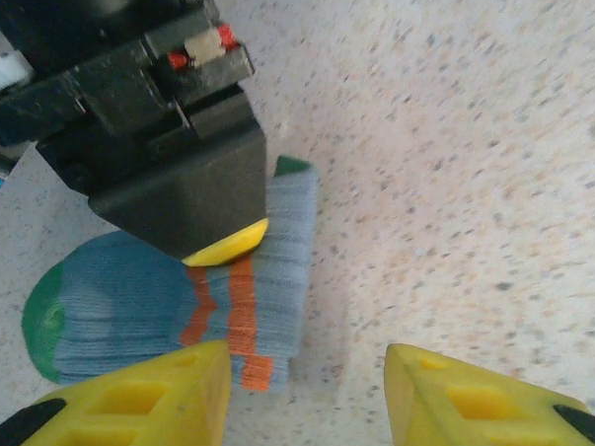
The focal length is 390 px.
distance from the point at column 143, row 260 to the blue-orange sock at column 134, row 303 ... 2cm
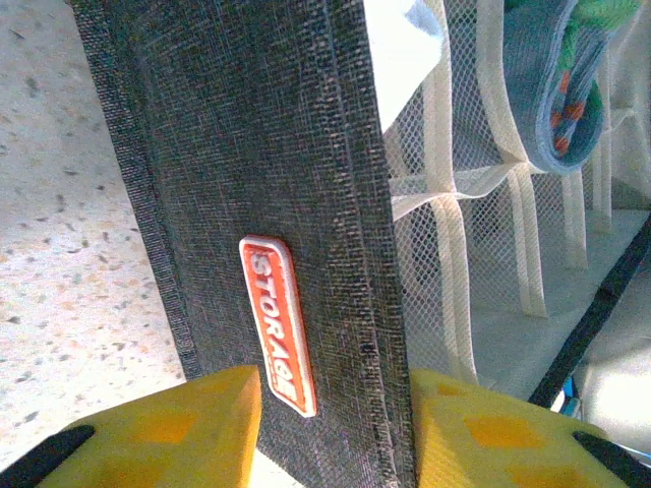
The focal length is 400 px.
distance from the orange label at column 276, row 325 to the point at column 115, row 150 ... 8cm
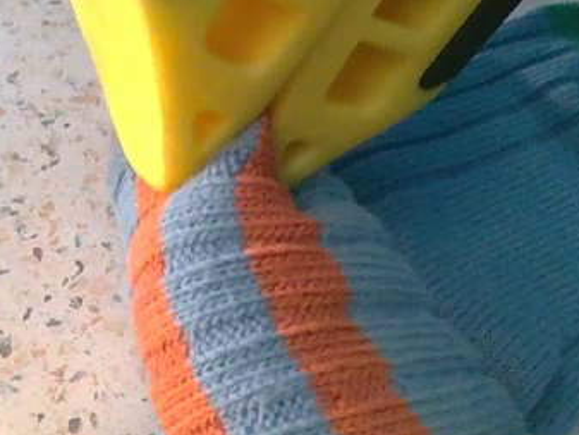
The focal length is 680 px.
distance from the point at column 404, row 214 to the teal-green sock at column 564, row 189 ... 4cm
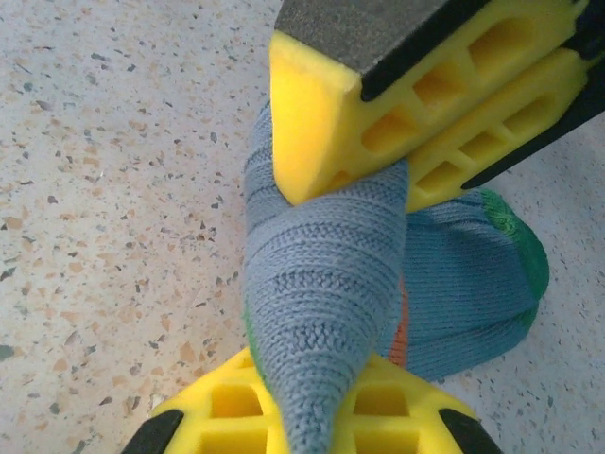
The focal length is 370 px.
distance from the point at column 529, row 62 to the table at column 114, row 170 ... 11cm
